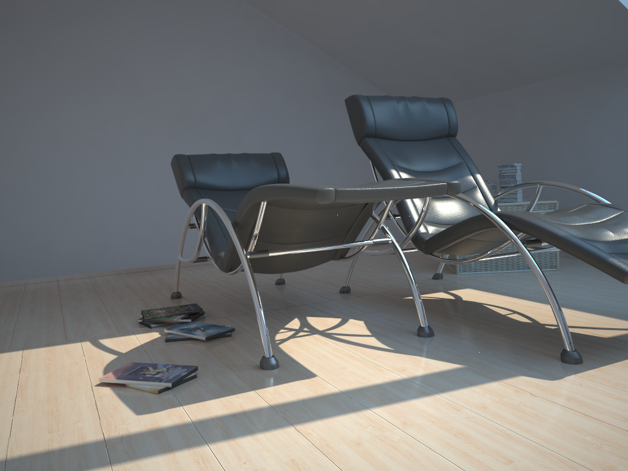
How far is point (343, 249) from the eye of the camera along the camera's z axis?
9.63ft

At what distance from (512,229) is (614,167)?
2.43 metres

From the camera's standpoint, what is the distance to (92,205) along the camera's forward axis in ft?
15.9

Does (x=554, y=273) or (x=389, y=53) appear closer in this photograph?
(x=554, y=273)

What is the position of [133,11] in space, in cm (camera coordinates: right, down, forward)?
(-163, -202, 491)

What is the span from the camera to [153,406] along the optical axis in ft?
5.89

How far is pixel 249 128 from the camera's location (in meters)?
5.45

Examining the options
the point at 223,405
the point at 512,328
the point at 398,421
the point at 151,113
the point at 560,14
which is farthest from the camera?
the point at 151,113

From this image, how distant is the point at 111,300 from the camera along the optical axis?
12.2ft

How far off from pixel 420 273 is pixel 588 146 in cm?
170

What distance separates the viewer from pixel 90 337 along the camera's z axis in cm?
274

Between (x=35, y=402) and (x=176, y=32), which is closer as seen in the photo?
(x=35, y=402)

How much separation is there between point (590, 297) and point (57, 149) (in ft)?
14.0

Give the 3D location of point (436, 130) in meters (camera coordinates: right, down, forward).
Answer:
(0.78, -0.67, 3.48)

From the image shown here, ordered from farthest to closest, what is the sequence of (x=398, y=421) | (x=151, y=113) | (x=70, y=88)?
(x=151, y=113)
(x=70, y=88)
(x=398, y=421)

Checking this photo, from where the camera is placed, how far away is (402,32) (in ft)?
15.8

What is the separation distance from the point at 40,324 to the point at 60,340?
46 cm

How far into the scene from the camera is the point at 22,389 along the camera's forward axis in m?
2.03

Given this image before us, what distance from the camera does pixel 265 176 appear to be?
3584mm

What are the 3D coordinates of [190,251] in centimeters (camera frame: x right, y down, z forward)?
(-119, 16, 525)

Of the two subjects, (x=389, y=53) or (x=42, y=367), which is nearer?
(x=42, y=367)

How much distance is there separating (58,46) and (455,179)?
11.7 ft

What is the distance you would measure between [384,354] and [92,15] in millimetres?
4154
